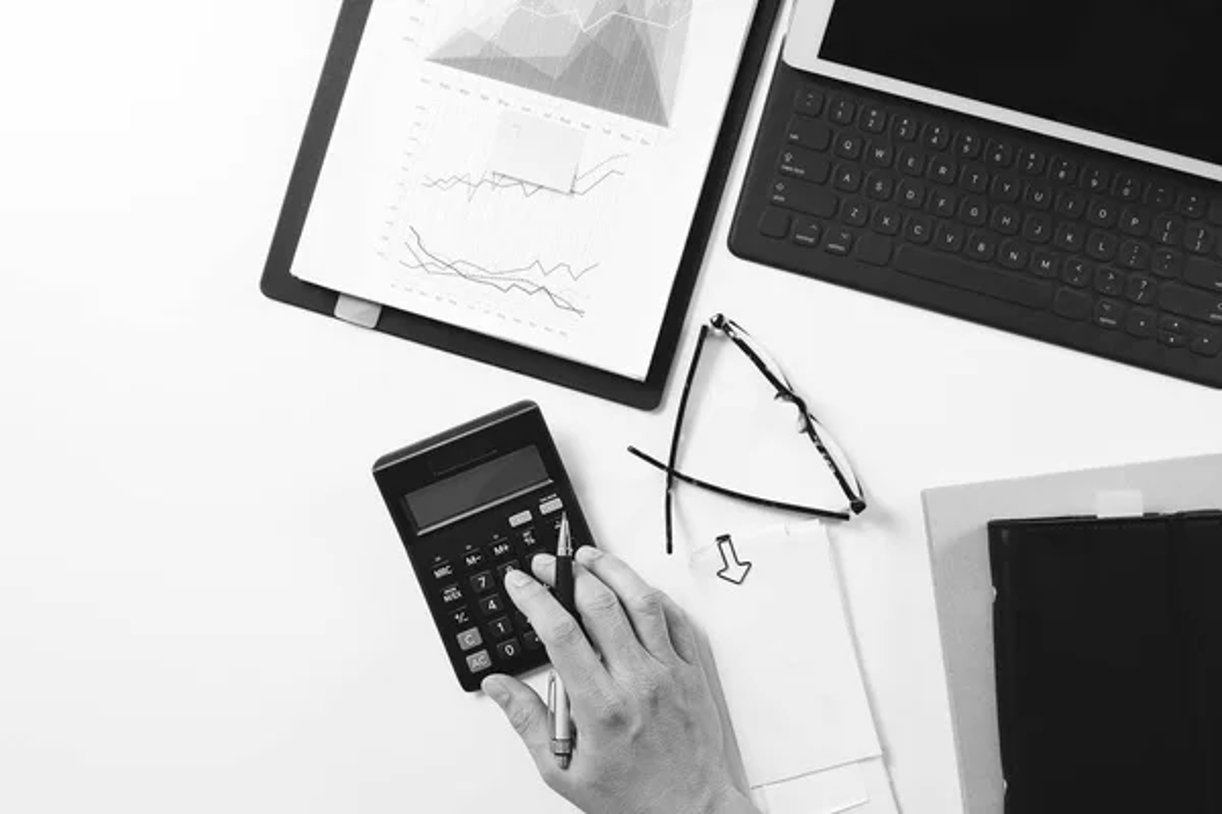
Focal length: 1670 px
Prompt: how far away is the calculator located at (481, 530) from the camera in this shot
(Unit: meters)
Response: Looks like 0.918 meters.

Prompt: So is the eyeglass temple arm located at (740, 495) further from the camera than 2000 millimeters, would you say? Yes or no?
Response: no

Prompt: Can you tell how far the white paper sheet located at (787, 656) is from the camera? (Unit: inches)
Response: Its depth is about 36.4 inches.

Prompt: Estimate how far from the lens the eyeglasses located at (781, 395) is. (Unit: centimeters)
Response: Around 92.3 centimeters.

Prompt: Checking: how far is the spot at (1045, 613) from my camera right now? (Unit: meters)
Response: Estimated at 0.902 meters.

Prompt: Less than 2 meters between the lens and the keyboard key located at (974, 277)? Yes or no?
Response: yes

